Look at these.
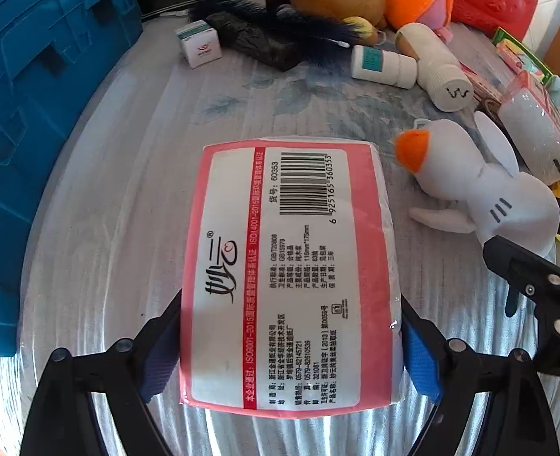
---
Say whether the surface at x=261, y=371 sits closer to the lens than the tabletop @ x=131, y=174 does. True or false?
true
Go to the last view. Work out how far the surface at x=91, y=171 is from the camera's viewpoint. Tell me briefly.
Around 17.0 centimetres.
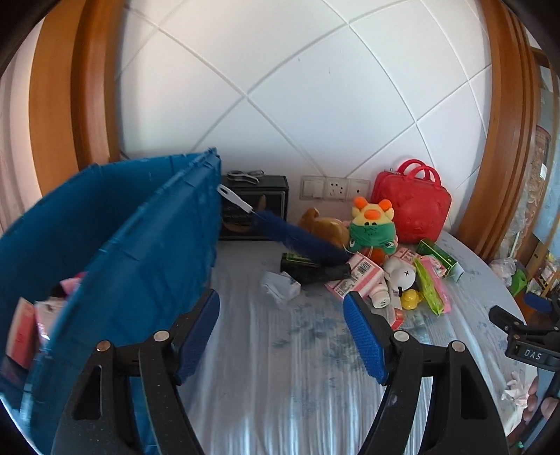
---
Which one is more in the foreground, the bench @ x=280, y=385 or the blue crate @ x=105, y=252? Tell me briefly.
The blue crate, by the look of it.
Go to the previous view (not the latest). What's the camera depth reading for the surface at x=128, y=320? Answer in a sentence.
It's about 12.4 centimetres away.
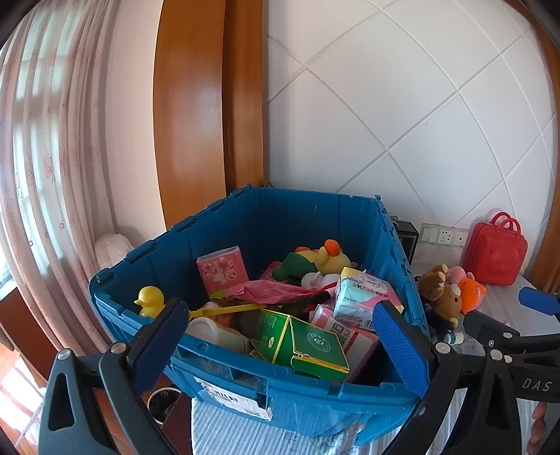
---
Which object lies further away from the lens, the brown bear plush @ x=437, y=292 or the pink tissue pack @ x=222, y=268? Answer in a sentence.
The brown bear plush is further.
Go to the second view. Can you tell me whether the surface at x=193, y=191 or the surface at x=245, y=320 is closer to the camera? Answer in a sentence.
It looks like the surface at x=193, y=191 is nearer.
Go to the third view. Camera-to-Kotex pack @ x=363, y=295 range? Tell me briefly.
Roughly 21.1 centimetres from the viewpoint.
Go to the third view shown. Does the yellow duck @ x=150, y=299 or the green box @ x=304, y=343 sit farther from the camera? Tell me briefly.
The yellow duck, I'd say.
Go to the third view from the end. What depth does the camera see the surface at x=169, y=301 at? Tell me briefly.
Maybe 12.8 centimetres.
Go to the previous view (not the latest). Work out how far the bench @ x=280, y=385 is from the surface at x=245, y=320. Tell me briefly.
Estimated: 16.0 centimetres.
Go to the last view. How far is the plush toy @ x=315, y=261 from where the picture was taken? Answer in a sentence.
That's 52.2 centimetres.
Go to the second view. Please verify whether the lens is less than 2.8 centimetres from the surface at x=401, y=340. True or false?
false
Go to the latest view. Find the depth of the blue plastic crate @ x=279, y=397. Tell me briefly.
Roughly 14.0 centimetres.
